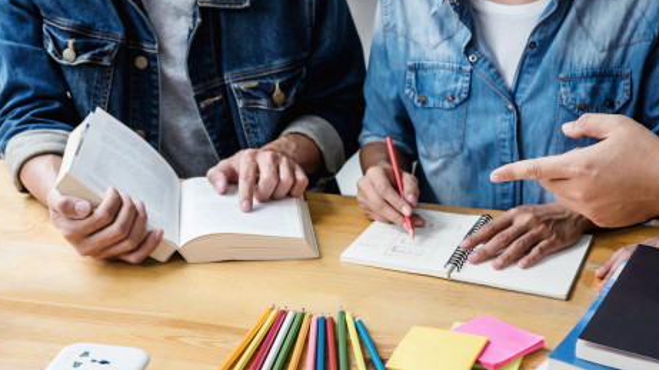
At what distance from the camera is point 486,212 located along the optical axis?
1411 millimetres

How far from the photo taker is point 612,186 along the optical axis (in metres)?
1.08

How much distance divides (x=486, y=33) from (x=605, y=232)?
0.46 meters

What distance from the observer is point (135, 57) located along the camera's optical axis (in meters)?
1.65

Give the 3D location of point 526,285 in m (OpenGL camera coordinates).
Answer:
(0.27, -0.14, -1.16)

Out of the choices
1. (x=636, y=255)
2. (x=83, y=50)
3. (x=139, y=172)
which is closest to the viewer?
(x=636, y=255)

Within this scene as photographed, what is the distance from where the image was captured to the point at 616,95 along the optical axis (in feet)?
5.03

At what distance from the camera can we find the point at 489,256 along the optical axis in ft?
4.04

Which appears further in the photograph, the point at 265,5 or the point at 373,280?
the point at 265,5

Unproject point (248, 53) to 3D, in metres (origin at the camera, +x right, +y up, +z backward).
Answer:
(-0.16, 0.27, -1.69)

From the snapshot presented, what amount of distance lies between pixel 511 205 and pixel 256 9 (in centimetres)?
63

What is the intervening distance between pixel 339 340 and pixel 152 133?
2.75ft

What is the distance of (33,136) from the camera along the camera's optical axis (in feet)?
4.91

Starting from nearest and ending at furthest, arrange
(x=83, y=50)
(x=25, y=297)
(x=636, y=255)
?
(x=636, y=255) → (x=25, y=297) → (x=83, y=50)

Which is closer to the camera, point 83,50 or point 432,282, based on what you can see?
point 432,282

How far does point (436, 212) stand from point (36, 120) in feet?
2.48

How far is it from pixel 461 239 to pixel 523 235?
10cm

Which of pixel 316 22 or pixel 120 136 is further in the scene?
pixel 316 22

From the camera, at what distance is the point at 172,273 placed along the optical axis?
123cm

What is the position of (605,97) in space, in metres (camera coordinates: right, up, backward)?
(0.50, 0.16, -1.53)

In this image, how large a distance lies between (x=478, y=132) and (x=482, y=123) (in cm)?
2

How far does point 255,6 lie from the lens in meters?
1.68

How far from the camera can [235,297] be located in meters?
1.15
